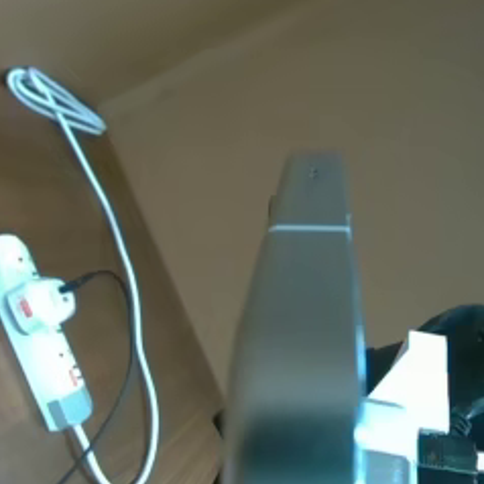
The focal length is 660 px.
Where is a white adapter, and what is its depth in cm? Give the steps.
Location: (31, 304)
Opposite edges: (5, 234), (83, 420)
Size in pixels = sqrt((83 - 5)^2 + (420 - 234)^2) = 202 px
Real size: about 20.4 cm
Distance = focal length * real size / size in pixels = 660 * 20.4 / 202 = 66.7 cm
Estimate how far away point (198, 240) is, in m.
1.04
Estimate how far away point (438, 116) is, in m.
0.94
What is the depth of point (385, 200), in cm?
97.2
